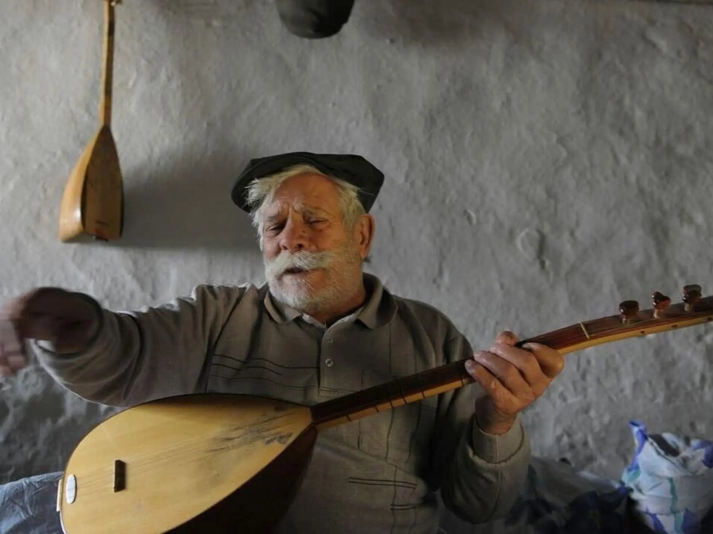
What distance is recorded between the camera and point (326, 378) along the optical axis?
1.38 m

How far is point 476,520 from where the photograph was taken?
140cm

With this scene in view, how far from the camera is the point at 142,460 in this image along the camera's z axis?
124 centimetres

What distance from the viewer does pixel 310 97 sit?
2051mm

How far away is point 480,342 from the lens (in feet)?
6.39

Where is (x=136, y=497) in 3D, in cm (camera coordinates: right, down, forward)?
(-33, 35, 118)

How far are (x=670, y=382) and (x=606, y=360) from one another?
15 cm

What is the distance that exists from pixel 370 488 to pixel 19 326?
622 mm

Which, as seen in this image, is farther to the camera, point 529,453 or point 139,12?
point 139,12

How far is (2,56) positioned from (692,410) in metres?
1.90

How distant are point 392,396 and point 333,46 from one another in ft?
3.80

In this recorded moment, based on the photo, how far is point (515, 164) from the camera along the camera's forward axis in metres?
2.02

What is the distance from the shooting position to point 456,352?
4.85 ft

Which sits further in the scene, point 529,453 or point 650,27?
point 650,27

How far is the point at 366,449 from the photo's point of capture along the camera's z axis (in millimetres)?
1356

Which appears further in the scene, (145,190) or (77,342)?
(145,190)

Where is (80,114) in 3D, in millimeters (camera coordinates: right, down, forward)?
(-704, -389, 1997)

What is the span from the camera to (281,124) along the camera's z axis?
6.66ft

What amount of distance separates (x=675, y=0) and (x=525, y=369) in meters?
1.37

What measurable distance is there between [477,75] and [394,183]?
1.19ft

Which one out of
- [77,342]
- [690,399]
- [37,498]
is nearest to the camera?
[77,342]

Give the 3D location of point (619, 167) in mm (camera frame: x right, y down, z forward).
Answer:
(648, -247, 2013)

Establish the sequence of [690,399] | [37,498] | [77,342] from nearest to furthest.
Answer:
[77,342] → [37,498] → [690,399]
